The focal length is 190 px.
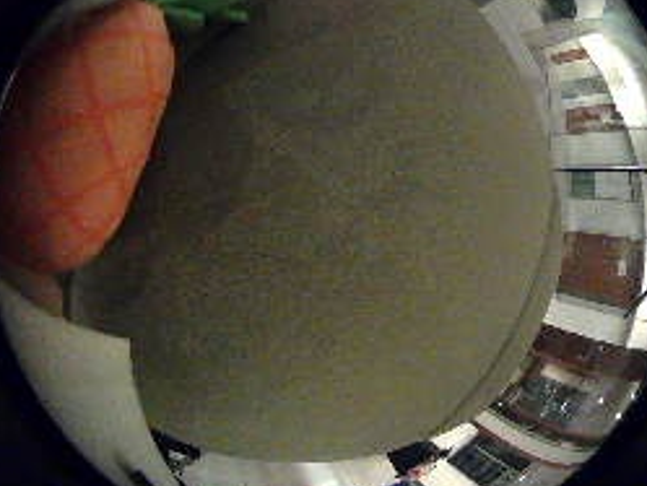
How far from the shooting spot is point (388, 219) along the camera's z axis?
112 millimetres

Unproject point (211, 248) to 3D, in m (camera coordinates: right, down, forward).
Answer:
(-0.053, 0.004, 0.087)

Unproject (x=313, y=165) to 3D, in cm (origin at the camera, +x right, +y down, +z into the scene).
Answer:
(-0.6, -3.9, 9.2)

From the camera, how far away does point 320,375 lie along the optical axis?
4.90 inches

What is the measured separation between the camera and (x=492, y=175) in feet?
0.465

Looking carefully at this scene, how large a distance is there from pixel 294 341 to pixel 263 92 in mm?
137

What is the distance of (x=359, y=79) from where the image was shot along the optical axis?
3.45 inches

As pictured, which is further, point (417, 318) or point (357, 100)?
point (417, 318)

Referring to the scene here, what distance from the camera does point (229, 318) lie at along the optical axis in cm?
9.8

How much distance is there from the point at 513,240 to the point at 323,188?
254 mm

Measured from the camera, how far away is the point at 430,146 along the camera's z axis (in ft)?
0.366

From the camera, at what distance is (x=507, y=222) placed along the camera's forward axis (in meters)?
0.167

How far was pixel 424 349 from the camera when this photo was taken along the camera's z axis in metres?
0.155

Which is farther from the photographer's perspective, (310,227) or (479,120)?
(479,120)

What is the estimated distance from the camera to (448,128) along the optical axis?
11.4cm

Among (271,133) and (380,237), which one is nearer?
(271,133)

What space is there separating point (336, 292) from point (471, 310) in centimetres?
16.4

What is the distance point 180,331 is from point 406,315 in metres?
0.146

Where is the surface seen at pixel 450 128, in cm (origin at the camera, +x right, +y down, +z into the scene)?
(9.8, -8.5, 11.5)

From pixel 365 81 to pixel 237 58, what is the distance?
7.4 centimetres

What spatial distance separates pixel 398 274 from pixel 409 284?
0.014 meters
